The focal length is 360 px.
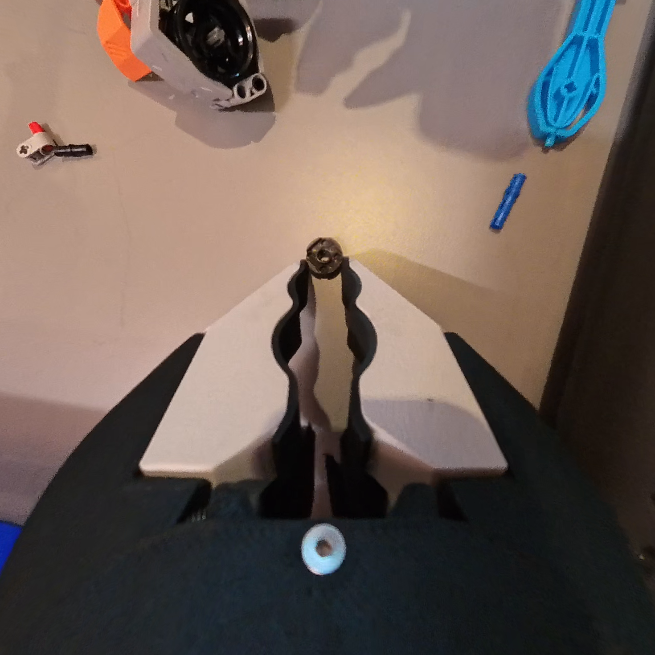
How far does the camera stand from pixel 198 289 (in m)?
0.160

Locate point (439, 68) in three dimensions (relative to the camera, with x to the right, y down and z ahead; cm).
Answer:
(5.0, -11.6, 15.1)

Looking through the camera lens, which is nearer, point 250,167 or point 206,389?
point 206,389

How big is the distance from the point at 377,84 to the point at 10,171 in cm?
18.2

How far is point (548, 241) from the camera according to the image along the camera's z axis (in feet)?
0.479

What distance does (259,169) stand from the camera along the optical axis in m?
0.158

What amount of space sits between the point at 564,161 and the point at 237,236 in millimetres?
143

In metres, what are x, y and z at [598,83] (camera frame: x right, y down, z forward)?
(0.108, -0.098, 0.136)

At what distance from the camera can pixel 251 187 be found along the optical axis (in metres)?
0.159

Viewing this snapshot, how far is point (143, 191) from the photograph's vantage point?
16.4 cm

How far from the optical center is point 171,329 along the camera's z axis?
0.161 m

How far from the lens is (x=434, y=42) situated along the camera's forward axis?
0.496ft

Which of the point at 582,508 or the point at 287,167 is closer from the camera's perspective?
the point at 582,508

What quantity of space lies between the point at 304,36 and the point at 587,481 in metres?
0.195

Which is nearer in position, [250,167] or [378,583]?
[378,583]

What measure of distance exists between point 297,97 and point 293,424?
0.149 metres

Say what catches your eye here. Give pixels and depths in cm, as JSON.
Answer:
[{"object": "tabletop", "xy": [177, 242], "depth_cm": 16.2}, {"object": "short blue pin", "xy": [506, 201], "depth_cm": 14.3}]

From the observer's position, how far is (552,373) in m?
0.144
